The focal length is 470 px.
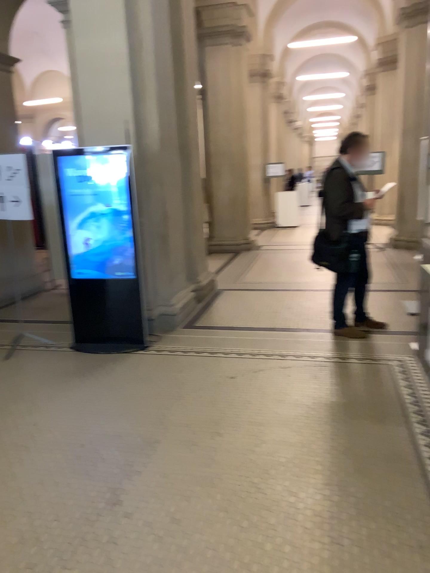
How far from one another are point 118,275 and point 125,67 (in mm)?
1959

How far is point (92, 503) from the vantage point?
2.31 meters

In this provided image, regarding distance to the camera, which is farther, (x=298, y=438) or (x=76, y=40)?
(x=76, y=40)

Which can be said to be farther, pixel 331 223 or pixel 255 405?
pixel 331 223

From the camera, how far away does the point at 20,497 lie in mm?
2371

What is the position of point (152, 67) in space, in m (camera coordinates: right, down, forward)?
(-0.62, -2.11, 4.59)

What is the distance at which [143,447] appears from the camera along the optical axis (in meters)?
2.77

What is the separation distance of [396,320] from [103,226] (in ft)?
9.65

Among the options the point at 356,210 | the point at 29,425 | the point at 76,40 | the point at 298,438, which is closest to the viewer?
the point at 298,438

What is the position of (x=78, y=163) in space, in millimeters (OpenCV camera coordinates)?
(-1227, -1084, 4227)

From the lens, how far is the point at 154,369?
391cm

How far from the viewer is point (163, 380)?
3676mm

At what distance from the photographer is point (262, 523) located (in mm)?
2121

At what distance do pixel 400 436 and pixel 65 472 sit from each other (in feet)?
6.24

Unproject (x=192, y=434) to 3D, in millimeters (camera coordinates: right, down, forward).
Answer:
(-142, 910, 2883)

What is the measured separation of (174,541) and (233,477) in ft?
1.66

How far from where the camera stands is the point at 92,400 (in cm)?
339

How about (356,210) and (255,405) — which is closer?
(255,405)

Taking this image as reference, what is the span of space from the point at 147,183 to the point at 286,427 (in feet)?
9.25

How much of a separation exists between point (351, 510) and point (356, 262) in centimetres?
240

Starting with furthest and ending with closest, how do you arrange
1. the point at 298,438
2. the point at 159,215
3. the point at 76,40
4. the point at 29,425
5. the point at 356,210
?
the point at 159,215 → the point at 76,40 → the point at 356,210 → the point at 29,425 → the point at 298,438

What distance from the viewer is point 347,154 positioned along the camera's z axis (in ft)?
13.7

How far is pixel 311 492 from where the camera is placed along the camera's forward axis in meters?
2.31
